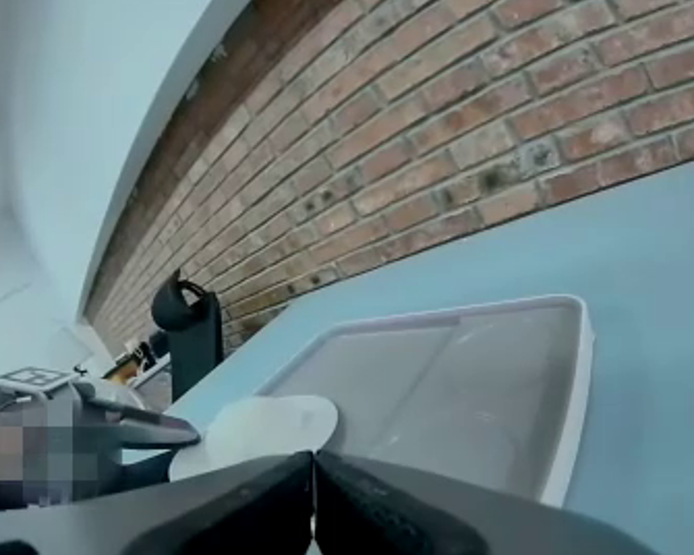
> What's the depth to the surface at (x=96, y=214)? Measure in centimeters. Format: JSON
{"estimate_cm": 113.9}
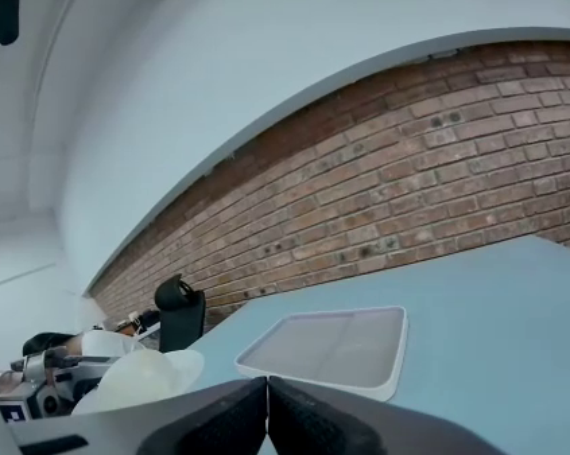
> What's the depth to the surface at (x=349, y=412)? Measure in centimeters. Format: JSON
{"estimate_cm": 5.4}
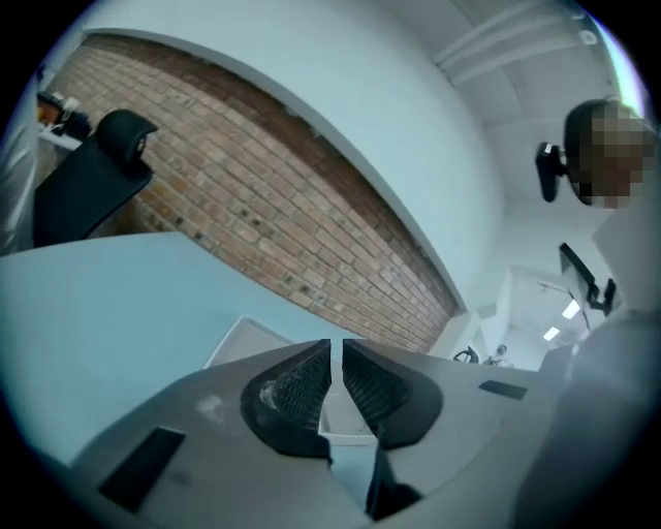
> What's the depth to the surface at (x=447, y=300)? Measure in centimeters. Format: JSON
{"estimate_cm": 128.8}
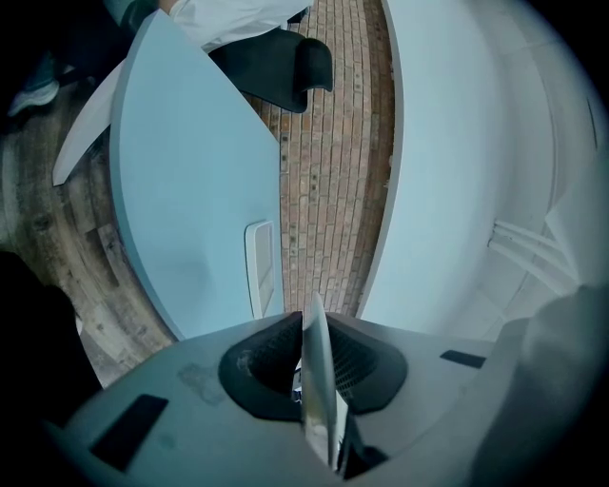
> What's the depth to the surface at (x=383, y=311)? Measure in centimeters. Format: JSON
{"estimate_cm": 111.7}
